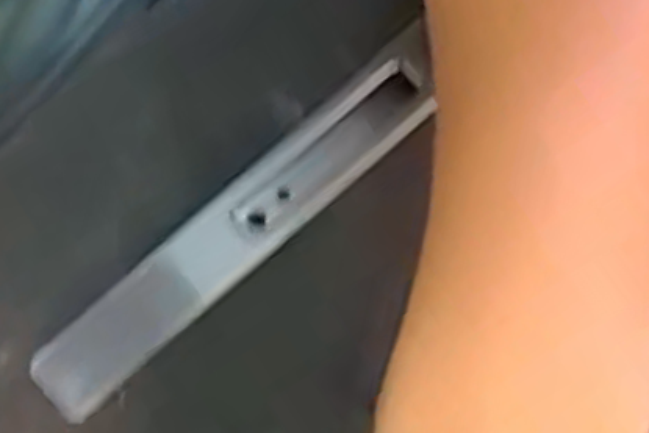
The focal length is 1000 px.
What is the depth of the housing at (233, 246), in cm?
32.7
